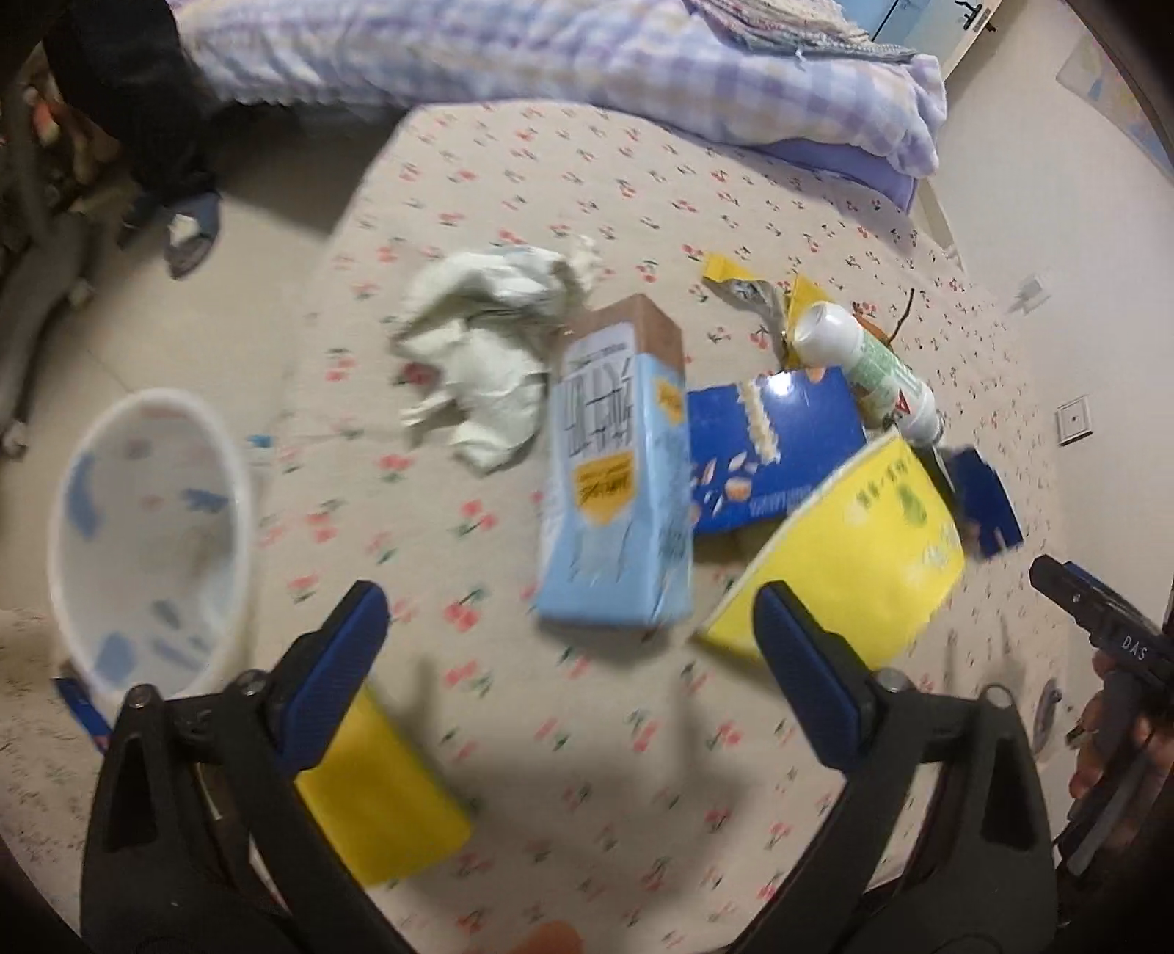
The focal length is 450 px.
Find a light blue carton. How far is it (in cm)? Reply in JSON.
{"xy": [617, 528], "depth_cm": 14.1}
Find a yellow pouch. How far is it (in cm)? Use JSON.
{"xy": [870, 551], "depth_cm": 13.8}
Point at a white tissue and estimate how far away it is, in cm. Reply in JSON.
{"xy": [478, 316], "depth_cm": 17.4}
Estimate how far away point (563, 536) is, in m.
0.154
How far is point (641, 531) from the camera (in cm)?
13.5
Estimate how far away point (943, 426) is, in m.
0.258
